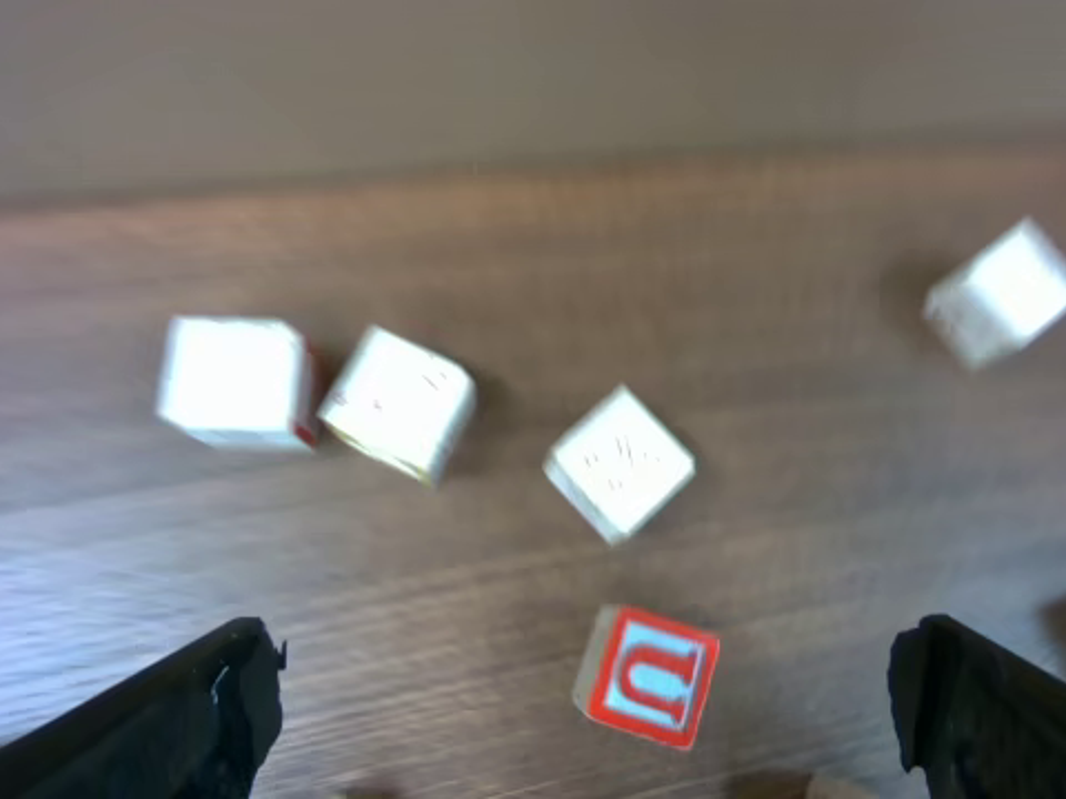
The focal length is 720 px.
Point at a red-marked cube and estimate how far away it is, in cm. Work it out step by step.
Position in the image: (647, 669)
Edges: (627, 732), (665, 620)
Span in the image = sqrt((665 - 627)^2 + (732 - 620)^2) = 118 px
Actual span: about 3.0 cm
Depth = focal length * actual span / span in the image = 720 * 3.0 / 118 = 18.3 cm
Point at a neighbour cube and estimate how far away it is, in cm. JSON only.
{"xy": [236, 369], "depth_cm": 19.8}
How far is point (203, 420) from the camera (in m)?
0.195
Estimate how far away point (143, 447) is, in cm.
21.7
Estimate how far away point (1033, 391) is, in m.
0.268
